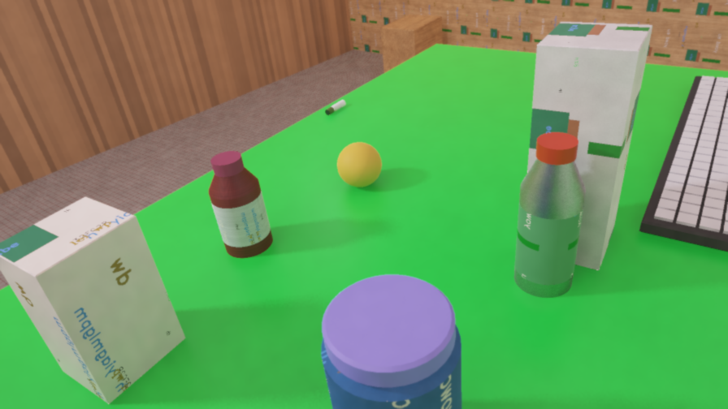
For this image, is the camera closer to the box at 93,294 or not, when compared with the jar at 392,346?
[a] Yes [b] No
b
How much farther off is the point at 673,148 than the bottle at 549,218?
[a] 15.2 in [b] 27.7 in [c] 8.3 in [d] 50.8 in
c
Give the depth of the ball at 359,165 relative to the camera.
[a] 114.5 in [b] 24.0 in [c] 52.4 in
b
